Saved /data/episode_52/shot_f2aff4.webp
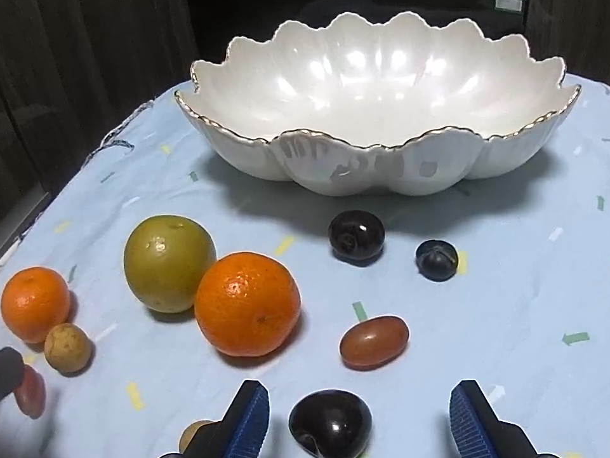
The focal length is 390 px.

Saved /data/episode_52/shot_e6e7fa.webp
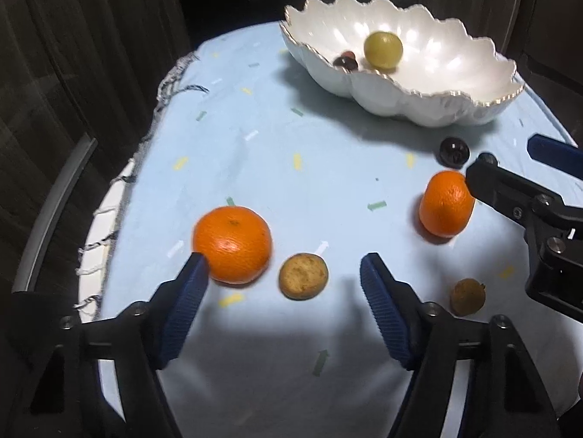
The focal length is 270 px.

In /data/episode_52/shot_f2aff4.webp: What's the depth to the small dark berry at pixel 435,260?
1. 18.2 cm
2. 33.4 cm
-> 1
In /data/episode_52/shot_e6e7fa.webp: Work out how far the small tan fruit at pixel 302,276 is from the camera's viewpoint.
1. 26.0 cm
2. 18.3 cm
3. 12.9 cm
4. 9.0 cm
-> 3
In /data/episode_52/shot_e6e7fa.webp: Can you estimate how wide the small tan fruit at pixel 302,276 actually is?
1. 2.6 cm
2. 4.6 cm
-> 1
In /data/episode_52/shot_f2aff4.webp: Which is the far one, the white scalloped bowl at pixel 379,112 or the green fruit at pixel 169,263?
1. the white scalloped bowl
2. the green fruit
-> 1
